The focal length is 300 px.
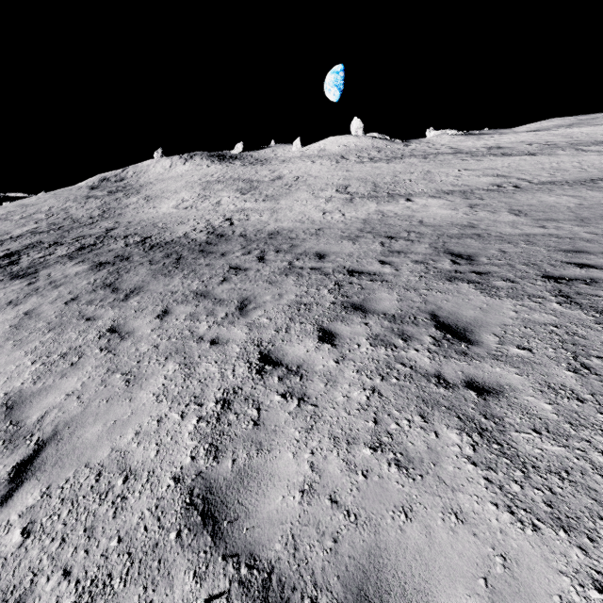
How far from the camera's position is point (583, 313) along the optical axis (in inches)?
182

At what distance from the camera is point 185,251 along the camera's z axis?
13367 mm

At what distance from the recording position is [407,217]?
1429 centimetres

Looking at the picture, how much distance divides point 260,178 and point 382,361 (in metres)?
39.1

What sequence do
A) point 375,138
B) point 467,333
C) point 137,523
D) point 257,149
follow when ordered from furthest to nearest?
point 257,149 > point 375,138 > point 467,333 > point 137,523

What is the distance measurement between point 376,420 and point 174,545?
2.13 m

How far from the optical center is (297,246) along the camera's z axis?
11.7 meters

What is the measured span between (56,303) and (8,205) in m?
56.3

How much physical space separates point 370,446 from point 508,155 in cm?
3135

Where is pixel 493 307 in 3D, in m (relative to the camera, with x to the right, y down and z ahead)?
(3.29, 0.10, 5.17)

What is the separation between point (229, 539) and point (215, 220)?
21.6 metres

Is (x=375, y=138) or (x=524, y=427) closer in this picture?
(x=524, y=427)

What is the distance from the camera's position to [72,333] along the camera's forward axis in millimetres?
6777

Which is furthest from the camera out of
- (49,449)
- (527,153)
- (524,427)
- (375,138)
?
(375,138)

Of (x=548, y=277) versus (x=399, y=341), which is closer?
(x=399, y=341)

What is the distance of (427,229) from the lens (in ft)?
38.0

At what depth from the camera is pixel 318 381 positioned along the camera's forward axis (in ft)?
13.2

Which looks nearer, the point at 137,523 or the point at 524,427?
the point at 137,523

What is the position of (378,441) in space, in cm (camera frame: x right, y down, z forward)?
(77, 141, 303)

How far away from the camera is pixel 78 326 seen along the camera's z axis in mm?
7070

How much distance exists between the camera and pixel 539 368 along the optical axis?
3.65m

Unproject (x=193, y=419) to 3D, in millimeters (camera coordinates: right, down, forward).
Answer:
(-1330, 1458, 3717)

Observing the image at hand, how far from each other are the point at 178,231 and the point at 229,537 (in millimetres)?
19549
